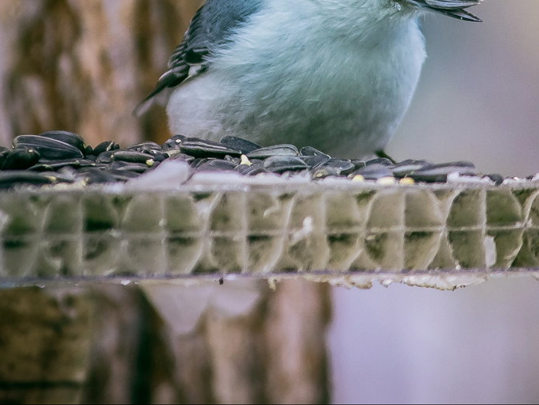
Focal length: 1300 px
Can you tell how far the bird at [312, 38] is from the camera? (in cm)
25.7 cm
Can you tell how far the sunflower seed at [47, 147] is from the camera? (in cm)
22.0 cm
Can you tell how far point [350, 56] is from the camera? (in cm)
26.0 cm
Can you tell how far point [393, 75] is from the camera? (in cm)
26.8 cm
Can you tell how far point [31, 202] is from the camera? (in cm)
18.2 cm
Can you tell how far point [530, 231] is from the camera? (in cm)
18.6 cm
